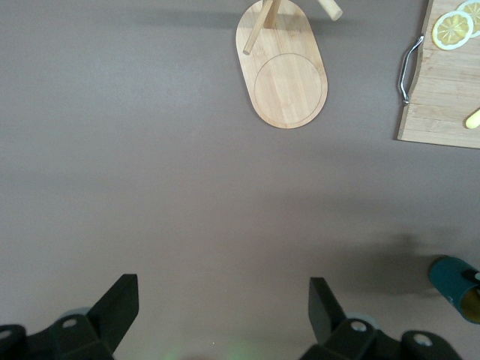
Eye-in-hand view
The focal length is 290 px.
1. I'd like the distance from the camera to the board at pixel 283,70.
approx. 50.5 centimeters
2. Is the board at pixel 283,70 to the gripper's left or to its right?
right
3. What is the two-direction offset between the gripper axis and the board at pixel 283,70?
8.2 centimeters right, 22.7 centimeters up
